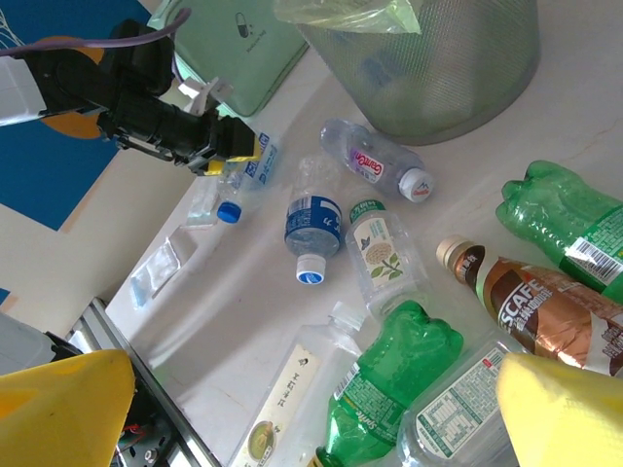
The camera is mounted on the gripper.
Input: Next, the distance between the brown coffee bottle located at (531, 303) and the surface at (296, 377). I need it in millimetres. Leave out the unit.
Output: 189
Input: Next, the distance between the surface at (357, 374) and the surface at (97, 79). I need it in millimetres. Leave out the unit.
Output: 388
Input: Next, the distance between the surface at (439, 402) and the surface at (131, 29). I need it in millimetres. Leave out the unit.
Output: 483
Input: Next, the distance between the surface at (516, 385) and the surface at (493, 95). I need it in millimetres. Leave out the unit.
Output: 386
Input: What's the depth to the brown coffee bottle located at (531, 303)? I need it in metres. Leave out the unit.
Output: 0.249
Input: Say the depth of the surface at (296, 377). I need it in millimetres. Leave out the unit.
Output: 322
